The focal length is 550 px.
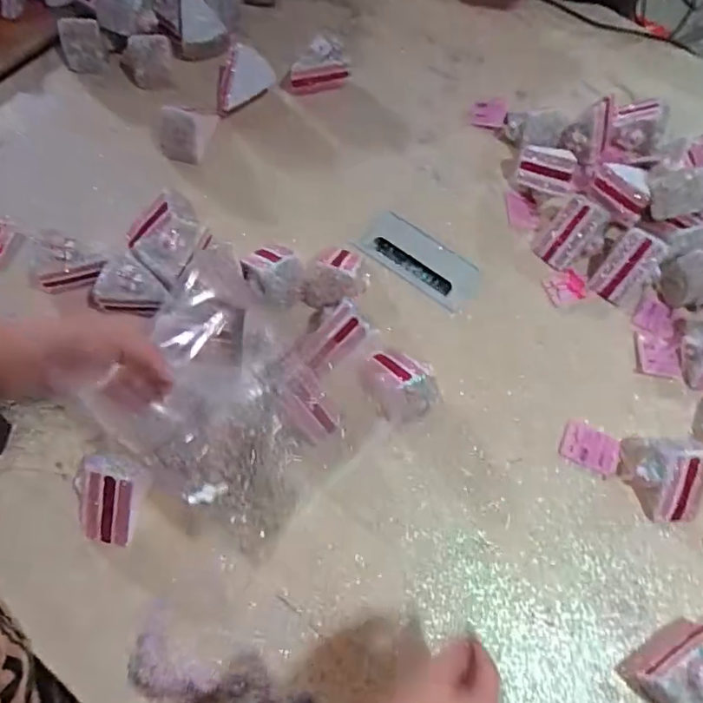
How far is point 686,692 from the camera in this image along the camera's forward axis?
0.50m

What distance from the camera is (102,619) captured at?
54.7cm

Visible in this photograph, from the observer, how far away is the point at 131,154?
783mm

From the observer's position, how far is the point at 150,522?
1.935 ft

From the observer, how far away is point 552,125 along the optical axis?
0.76m

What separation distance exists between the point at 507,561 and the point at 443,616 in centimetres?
8.9

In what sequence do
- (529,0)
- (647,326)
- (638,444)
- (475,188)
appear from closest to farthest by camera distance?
(638,444) → (647,326) → (475,188) → (529,0)

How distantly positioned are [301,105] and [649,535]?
2.374 feet

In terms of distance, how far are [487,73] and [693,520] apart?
72.9cm

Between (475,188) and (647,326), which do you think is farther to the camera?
(475,188)

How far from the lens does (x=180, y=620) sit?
549mm

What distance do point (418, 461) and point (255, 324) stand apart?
24.0 cm

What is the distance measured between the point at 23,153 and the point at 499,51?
0.74 metres

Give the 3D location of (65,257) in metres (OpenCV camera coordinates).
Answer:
(-0.331, -0.109, 0.641)

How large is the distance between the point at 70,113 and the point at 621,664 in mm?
969

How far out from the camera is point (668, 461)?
0.57m

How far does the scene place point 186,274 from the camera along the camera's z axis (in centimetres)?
64.1

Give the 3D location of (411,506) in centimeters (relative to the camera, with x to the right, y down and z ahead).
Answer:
(6.6, 16.9, 60.4)

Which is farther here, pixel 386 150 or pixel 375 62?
pixel 375 62

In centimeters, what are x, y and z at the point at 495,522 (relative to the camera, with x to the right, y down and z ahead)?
(15.5, 18.5, 59.9)

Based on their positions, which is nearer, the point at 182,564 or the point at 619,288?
the point at 182,564

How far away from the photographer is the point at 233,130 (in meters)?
0.81

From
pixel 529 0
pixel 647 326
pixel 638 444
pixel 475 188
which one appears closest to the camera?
pixel 638 444
